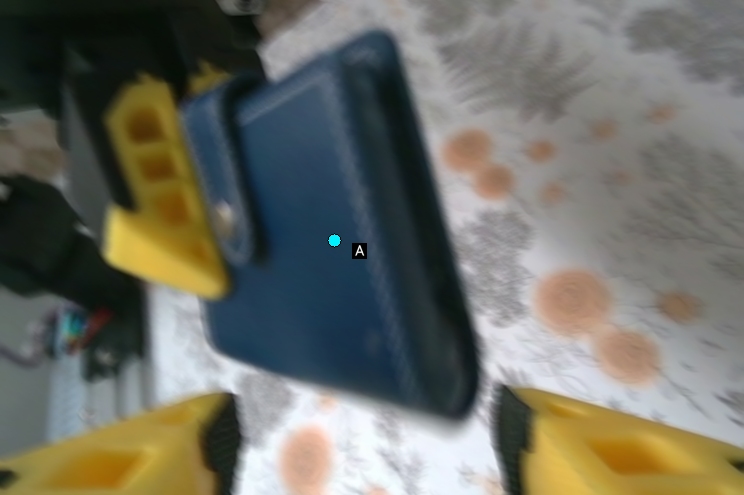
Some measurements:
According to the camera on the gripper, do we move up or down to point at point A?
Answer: The gripper, to aim squarely at point A, must move in the image up.
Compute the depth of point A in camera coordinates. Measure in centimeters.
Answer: From where the picture was taken, point A is about 9.9 cm away.
